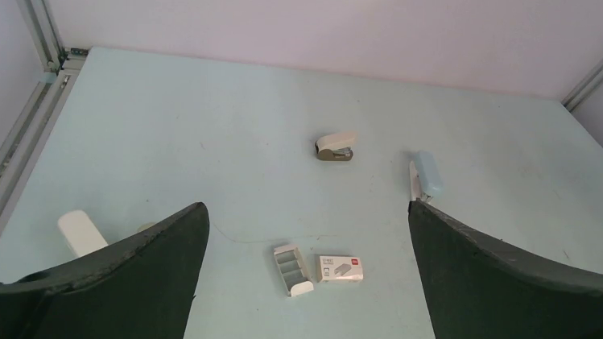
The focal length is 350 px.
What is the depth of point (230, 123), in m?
0.576
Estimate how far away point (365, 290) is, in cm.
43.9
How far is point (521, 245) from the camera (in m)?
0.551
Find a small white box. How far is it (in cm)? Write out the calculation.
Location: (339, 269)
Edges: (318, 269), (361, 269)
Span in the image = 361 - 318 = 43 px
Physical span: about 5.6 cm
Distance from the camera = focal length * physical span / span in the image = 350 * 5.6 / 43 = 45.6 cm
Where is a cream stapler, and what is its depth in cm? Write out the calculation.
Location: (332, 146)
Edges: (315, 146), (352, 146)
Span in the image = 352 - 315 = 37 px
Physical span: about 5.8 cm
Distance from the camera = focal length * physical span / span in the image = 350 * 5.8 / 37 = 54.9 cm
